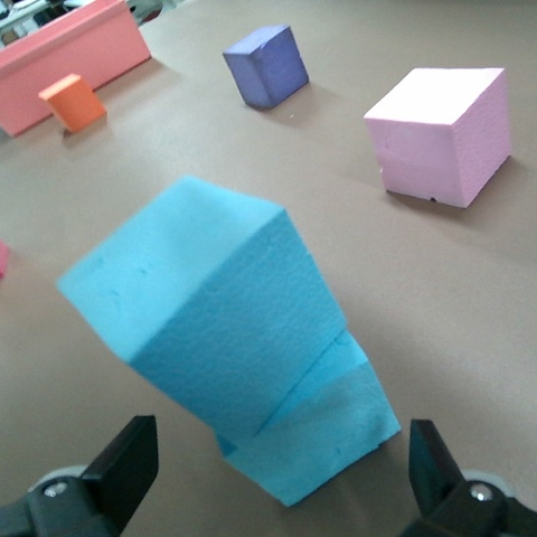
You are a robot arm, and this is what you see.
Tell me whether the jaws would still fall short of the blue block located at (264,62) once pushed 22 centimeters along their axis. yes
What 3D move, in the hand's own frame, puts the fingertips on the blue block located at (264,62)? The gripper should go 0.04 meters to the left, 0.25 meters up and 0.33 meters forward.
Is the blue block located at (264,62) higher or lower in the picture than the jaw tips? In the picture, the blue block located at (264,62) appears higher than the jaw tips.
